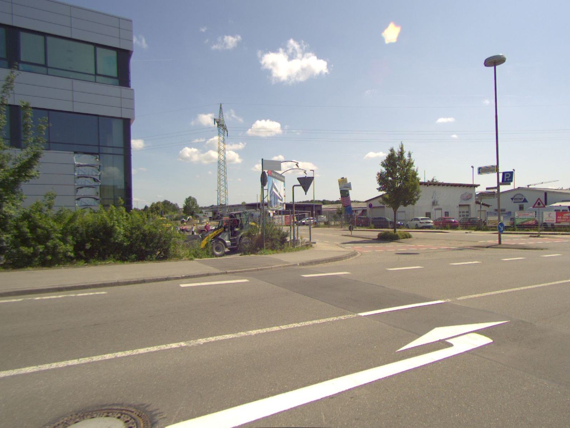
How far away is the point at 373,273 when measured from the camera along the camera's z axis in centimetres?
876

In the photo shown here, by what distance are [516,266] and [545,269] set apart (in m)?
0.74

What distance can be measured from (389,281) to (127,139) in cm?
2130

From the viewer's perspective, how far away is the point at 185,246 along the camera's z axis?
12.8 meters

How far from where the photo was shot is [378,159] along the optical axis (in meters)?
27.7

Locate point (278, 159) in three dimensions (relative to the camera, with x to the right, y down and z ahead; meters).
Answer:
(-0.28, -2.18, 14.63)

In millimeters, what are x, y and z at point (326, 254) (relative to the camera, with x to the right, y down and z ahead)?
(1548, 1432, 13024)

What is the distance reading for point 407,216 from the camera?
46970 mm

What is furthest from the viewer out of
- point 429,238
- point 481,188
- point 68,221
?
point 429,238

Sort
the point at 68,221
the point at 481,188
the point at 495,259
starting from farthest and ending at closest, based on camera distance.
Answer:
the point at 481,188, the point at 495,259, the point at 68,221

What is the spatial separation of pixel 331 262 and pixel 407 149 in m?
19.9

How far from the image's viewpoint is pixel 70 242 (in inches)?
377

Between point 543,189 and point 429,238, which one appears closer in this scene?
point 429,238

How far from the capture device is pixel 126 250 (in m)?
10.2

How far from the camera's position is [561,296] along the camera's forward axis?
641 cm

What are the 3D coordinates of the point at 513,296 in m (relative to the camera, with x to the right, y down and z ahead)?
(4.26, 1.48, 6.42)

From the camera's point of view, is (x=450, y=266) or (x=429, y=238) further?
(x=429, y=238)

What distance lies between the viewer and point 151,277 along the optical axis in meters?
7.69

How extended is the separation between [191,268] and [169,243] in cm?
217

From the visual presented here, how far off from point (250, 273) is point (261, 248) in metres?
5.24

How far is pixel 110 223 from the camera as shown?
33.1ft

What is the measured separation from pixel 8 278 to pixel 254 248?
8.43 m

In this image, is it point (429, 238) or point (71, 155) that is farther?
point (429, 238)
